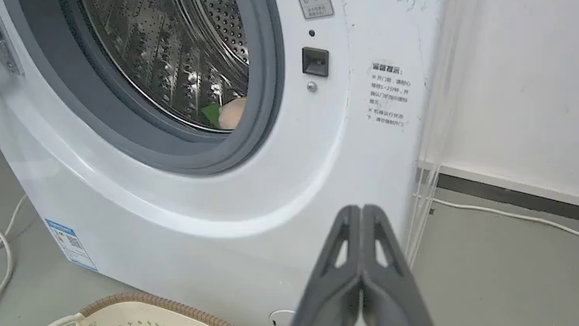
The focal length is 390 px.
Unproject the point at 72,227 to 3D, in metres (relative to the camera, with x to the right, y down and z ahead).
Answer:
(-0.352, 0.108, 0.676)

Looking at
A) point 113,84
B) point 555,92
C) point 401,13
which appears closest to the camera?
point 401,13

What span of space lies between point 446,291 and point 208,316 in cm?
43.5

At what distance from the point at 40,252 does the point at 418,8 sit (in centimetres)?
89.1

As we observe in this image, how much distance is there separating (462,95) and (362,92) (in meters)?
0.57

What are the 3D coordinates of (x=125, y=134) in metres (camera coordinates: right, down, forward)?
(-0.200, -0.033, 0.514)

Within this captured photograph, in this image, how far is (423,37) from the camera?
0.25 meters

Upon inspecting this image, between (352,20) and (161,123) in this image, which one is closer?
(352,20)

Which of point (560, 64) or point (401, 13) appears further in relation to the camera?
point (560, 64)

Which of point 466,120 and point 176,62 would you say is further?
point 466,120

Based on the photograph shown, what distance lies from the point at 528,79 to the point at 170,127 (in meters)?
0.65

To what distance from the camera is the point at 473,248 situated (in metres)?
0.75

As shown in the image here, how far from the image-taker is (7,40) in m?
0.51

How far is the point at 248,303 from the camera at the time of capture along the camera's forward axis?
21.74 inches

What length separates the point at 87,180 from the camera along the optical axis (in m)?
0.57

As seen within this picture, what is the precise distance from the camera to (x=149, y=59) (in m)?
0.62

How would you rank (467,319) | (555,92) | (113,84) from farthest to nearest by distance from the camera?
(555,92) → (467,319) → (113,84)

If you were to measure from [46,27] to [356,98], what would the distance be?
39.8cm

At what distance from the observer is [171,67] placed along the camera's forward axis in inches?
25.64

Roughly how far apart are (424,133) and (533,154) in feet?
2.04

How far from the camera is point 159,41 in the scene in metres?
0.64

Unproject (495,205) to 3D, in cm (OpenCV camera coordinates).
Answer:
(48.8, 9.8, 84.6)

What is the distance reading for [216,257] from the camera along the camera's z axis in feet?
1.71
